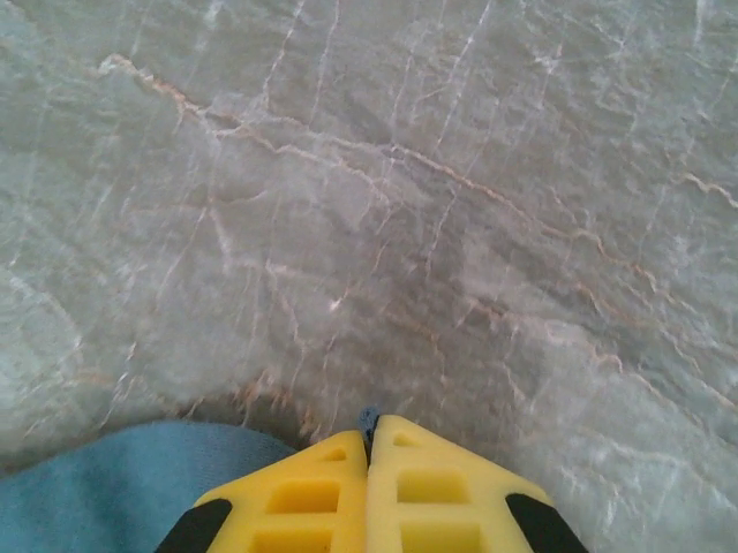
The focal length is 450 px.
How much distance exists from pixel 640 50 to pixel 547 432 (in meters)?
0.083

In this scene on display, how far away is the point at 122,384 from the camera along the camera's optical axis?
4.12 inches

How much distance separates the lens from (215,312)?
0.102 metres

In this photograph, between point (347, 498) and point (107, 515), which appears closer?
point (347, 498)

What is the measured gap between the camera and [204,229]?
10.1cm

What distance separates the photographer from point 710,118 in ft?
0.304

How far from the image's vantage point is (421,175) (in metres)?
0.097

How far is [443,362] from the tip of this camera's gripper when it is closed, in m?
0.024

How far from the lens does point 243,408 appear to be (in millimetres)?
103

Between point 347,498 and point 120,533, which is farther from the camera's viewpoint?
point 120,533

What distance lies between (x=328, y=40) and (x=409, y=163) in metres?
0.032

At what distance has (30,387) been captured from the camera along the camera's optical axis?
106 millimetres

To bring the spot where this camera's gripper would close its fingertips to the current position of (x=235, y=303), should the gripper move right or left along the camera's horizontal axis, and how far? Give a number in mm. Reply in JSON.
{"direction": "left", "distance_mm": 30}

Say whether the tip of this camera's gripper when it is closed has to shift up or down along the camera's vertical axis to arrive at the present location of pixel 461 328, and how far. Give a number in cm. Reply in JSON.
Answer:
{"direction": "up", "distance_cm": 2.4}

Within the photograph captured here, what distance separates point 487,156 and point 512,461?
2.63 inches

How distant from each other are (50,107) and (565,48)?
11.5 cm

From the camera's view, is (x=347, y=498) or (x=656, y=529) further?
(x=656, y=529)

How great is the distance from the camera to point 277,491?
0.070 m

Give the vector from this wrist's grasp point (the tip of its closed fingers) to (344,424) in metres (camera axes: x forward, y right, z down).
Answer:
(0.008, -0.005, -0.002)

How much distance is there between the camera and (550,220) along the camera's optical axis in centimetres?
9.6

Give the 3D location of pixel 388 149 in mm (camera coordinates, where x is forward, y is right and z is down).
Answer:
(98, 5, -28)

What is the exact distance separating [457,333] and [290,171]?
0.051 metres

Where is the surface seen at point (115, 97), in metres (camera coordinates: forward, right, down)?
(0.102, -0.056, -0.041)

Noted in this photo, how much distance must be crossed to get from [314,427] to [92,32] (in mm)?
102

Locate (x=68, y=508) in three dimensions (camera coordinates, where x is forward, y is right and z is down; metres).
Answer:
(0.103, -0.067, 0.053)
